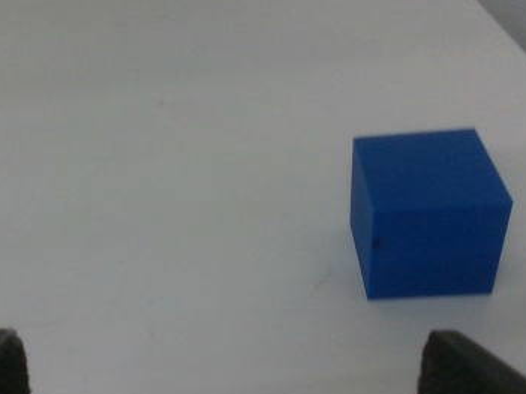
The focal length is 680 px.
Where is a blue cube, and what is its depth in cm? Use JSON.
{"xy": [429, 213], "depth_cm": 25.7}
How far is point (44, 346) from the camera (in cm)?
29.0
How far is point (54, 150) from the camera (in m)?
0.403
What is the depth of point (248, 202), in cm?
34.6
